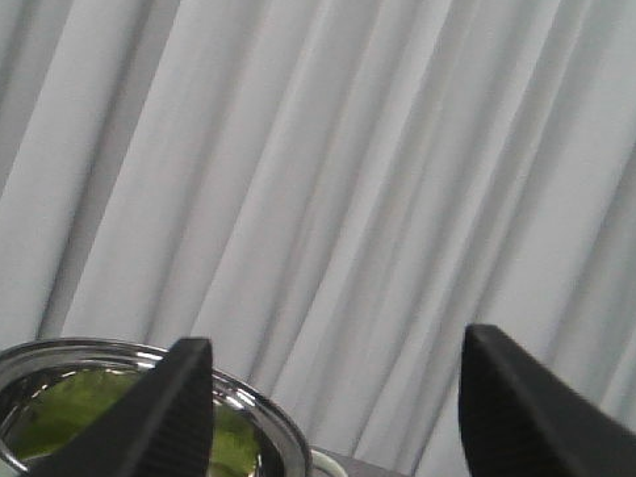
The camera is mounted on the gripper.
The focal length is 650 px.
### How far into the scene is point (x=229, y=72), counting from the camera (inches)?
Close to 30.8 inches.

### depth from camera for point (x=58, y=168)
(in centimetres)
Depth: 76.4 centimetres.

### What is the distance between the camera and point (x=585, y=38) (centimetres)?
The camera is 79.1 centimetres from point (x=585, y=38).

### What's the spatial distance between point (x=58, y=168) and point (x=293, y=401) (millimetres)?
Around 400 millimetres, point to point.

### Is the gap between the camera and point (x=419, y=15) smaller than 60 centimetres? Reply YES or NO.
NO

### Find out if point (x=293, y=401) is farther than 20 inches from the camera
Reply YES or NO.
YES

